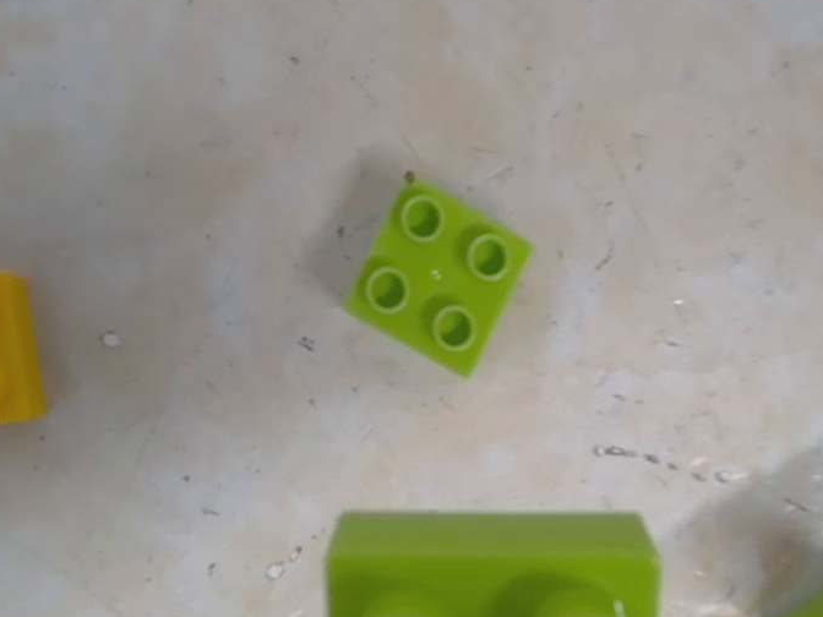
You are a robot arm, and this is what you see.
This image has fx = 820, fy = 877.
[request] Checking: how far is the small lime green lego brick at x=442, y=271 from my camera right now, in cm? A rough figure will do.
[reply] Approx. 18 cm
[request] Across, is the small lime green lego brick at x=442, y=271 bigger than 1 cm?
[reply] Yes
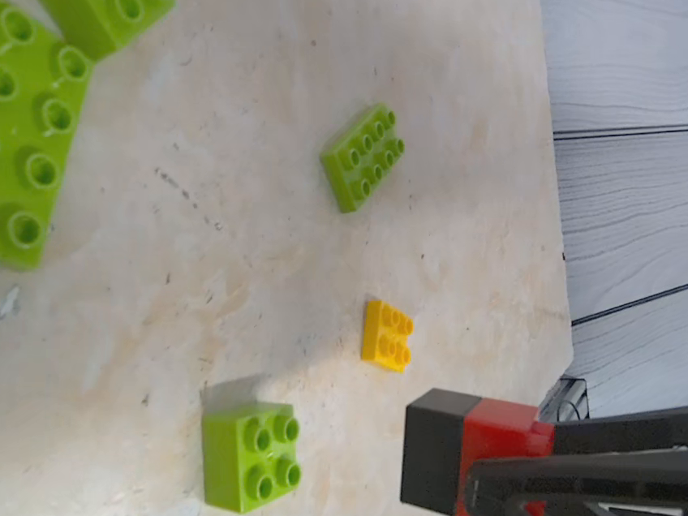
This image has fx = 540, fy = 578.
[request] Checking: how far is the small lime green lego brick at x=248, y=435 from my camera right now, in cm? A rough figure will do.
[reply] Approx. 19 cm
